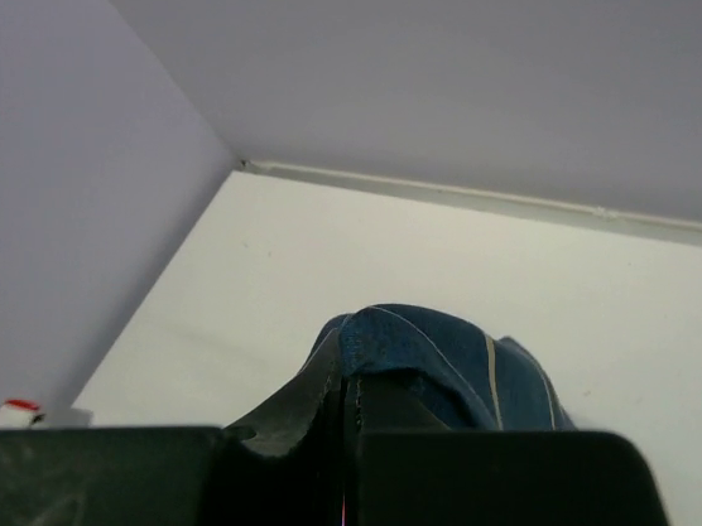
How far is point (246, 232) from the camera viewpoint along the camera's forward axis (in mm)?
799

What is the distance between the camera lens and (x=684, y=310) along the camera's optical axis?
48.5 centimetres

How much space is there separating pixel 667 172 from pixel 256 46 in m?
0.510

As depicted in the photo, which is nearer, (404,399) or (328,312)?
(404,399)

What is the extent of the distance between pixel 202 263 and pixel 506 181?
476 mm

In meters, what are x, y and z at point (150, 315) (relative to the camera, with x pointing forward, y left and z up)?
(0.774, 0.307, -0.082)

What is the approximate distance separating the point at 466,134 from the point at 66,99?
20.33 inches

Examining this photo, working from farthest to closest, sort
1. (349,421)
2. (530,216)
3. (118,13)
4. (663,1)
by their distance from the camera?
(118,13), (530,216), (663,1), (349,421)

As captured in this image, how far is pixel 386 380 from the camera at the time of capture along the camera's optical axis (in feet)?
0.332

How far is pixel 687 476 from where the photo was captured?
40.8 cm

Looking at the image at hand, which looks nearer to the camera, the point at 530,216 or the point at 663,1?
the point at 663,1

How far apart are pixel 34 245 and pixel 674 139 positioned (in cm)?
76.2

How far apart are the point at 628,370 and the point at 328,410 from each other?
1.577 feet

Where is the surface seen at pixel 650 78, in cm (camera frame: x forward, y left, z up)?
(42.6, -26.3, 16.2)

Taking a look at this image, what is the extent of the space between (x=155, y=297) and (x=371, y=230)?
1.192ft

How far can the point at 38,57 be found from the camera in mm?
627

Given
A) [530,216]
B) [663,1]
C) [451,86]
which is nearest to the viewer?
[663,1]

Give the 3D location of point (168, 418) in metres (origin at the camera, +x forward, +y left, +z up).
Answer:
(0.653, 0.238, -0.203)

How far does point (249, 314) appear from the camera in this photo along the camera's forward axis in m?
0.701

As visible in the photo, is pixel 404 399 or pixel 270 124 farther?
pixel 270 124

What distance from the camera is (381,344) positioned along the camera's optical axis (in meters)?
0.124

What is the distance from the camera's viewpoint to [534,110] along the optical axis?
51.9 centimetres

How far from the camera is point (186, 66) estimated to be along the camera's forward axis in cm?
76.7
